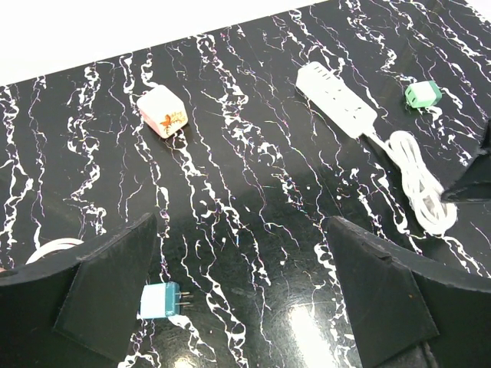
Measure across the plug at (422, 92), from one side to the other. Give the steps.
Physical span ≈ 4.5 cm
Opposite edges: (420, 82), (425, 107)
Apparent span = √((425 − 420)² + (107 − 82)²) = 25 px
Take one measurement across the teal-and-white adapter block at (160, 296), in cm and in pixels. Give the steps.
Physical span ≈ 4.2 cm
Opposite edges: (160, 283), (160, 318)
Apparent span = 318 − 283 = 35 px
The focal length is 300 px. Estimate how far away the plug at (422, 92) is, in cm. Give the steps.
Distance from the camera = focal length × physical span ÷ apparent span = 300 × 4.5 ÷ 25 = 54.0 cm
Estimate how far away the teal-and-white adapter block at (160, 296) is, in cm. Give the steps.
Distance from the camera = focal length × physical span ÷ apparent span = 300 × 4.2 ÷ 35 = 36.0 cm
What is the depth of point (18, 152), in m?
0.51
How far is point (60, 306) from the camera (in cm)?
7.3
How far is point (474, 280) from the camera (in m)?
0.07
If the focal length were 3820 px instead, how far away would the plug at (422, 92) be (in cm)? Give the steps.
Distance from the camera = focal length × physical span ÷ apparent span = 3820 × 4.5 ÷ 25 = 687.6 cm
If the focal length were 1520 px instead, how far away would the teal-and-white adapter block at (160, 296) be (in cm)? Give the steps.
Distance from the camera = focal length × physical span ÷ apparent span = 1520 × 4.2 ÷ 35 = 182.4 cm
